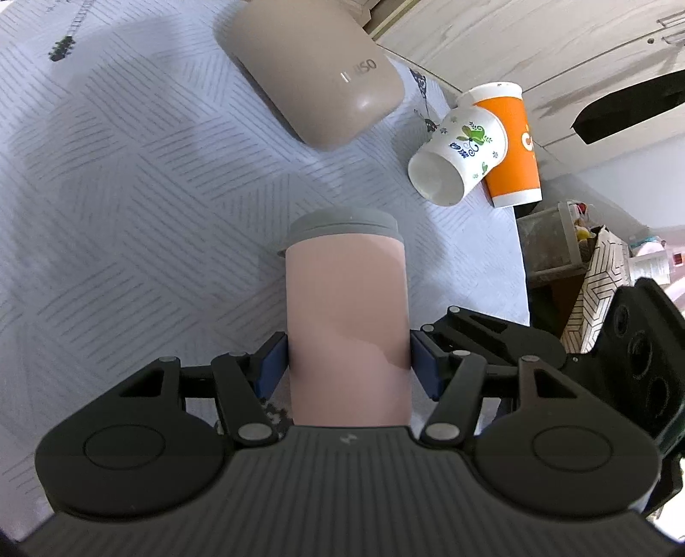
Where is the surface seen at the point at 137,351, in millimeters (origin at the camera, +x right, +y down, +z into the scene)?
(-101, 41, 127)

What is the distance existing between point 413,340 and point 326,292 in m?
0.044

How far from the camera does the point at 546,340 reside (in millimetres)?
152

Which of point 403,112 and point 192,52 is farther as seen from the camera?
point 403,112

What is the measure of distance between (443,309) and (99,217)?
0.820 feet

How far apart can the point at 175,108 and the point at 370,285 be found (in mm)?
154

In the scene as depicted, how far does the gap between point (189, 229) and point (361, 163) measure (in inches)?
5.27

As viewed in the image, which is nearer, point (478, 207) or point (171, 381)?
point (171, 381)

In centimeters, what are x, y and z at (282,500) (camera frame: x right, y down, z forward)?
(-1.1, 3.9, 4.3)

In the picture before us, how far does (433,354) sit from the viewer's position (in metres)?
0.111

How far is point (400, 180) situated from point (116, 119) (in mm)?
212

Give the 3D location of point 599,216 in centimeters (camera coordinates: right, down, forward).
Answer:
(107.1, -21.3, 102.4)

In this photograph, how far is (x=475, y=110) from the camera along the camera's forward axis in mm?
244

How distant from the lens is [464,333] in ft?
0.564

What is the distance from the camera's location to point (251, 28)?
0.141 m

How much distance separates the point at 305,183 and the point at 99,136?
0.134 metres

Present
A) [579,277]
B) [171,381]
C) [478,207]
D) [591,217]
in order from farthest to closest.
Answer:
[591,217] → [579,277] → [478,207] → [171,381]

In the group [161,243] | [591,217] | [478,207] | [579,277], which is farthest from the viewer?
[591,217]

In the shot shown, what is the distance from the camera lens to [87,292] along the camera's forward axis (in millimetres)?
116

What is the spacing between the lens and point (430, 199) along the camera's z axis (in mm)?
265

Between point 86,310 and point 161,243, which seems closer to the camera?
point 86,310

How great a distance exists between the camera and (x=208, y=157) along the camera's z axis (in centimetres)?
16.4

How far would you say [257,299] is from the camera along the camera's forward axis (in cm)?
16.9
